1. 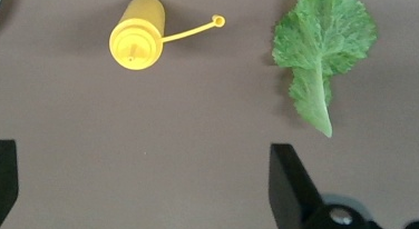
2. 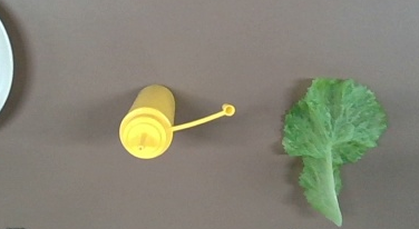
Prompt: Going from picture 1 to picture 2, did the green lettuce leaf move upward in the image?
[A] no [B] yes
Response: A

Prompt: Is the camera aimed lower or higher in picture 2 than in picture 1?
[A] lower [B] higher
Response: B

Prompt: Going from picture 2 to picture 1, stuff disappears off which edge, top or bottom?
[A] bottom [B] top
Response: B

